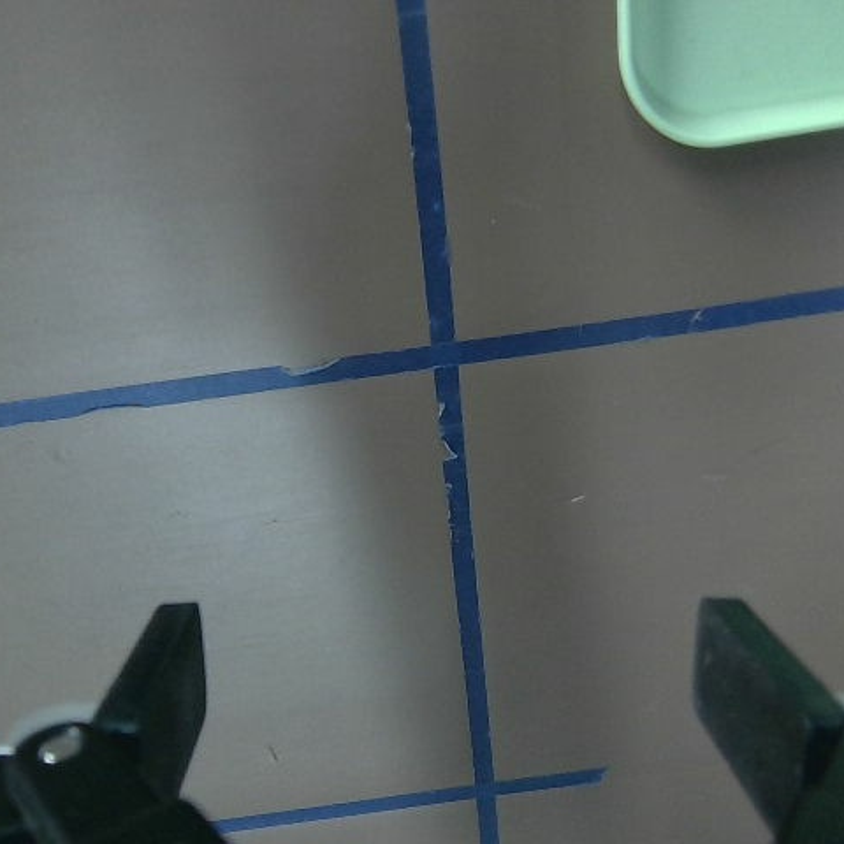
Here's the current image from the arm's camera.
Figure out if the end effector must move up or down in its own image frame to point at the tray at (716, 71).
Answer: up
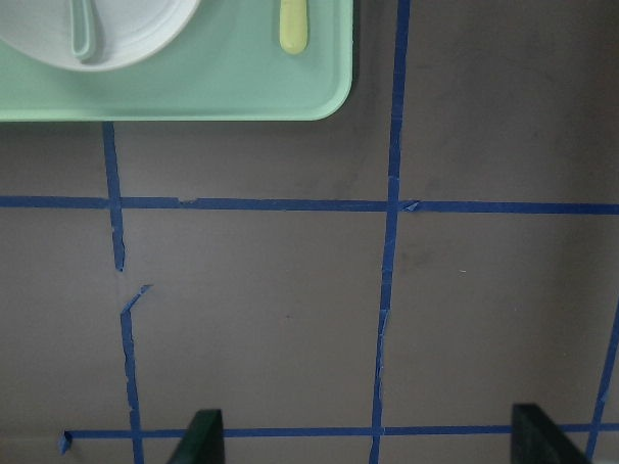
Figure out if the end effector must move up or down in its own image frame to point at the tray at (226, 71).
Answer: up
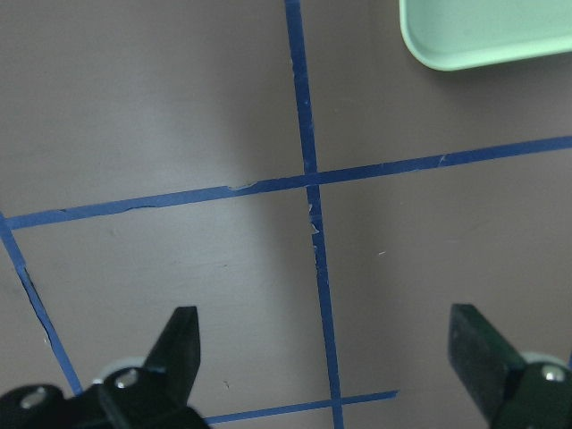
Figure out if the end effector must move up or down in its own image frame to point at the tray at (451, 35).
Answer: up
